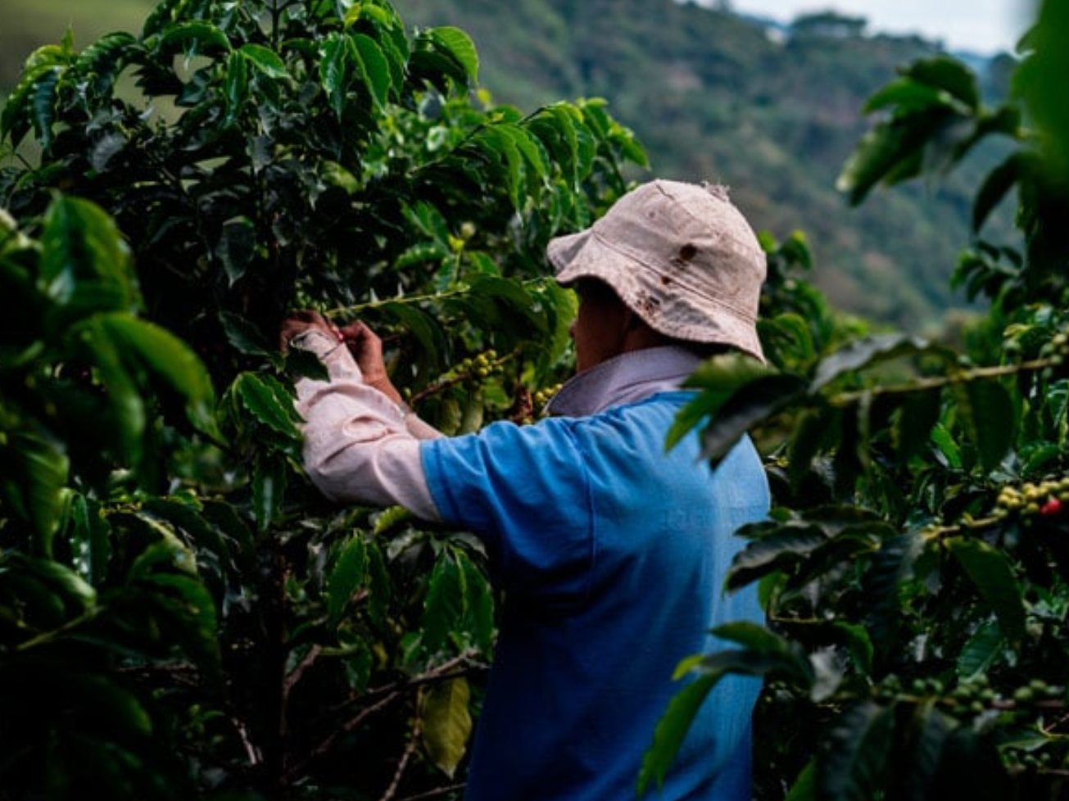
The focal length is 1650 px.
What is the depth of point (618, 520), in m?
2.047
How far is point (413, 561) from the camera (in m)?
2.441
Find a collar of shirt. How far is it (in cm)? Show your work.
Pixel: (624, 381)
Endpoints: (547, 407), (698, 355)
Apparent size = √((698 - 547)² + (407 - 355)²) = 160 px
Physical size ≈ 21.4 cm
Distance from the camera = focal length · physical size / apparent size = 1650 · 21.4 / 160 = 220.7 cm
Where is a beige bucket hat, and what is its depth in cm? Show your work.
Pixel: (674, 263)
Endpoints: (552, 239), (758, 296)
Apparent size = √((758 - 552)² + (296 - 239)²) = 214 px
Physical size ≈ 28.9 cm
Distance from the camera = focal length · physical size / apparent size = 1650 · 28.9 / 214 = 222.8 cm
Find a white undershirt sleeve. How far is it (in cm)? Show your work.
Pixel: (360, 436)
Endpoints: (296, 344), (429, 521)
Apparent size = √((429 - 296)² + (521 - 344)²) = 221 px
Physical size ≈ 28.6 cm
Distance from the camera = focal length · physical size / apparent size = 1650 · 28.6 / 221 = 213.5 cm
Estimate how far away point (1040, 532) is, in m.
1.837
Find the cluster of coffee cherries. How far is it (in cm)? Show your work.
Pixel: (967, 693)
Endpoints: (873, 690), (1059, 697)
Apparent size = √((1059 - 873)² + (697 - 690)²) = 186 px
Physical size ≈ 19.4 cm
Distance from the camera = focal length · physical size / apparent size = 1650 · 19.4 / 186 = 172.1 cm
